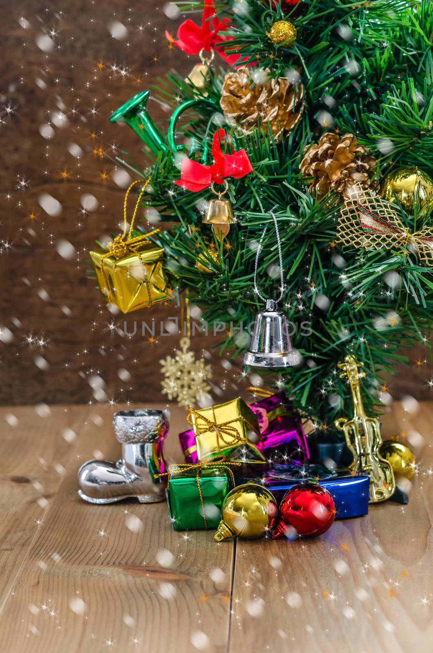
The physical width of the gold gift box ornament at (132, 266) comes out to 4.2 cm.
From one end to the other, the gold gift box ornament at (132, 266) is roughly 7.9 cm.
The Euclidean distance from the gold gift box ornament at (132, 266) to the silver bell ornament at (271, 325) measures 9.4 cm.
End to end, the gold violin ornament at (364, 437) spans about 9.2 cm.
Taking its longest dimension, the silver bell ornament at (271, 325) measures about 9.1 cm.
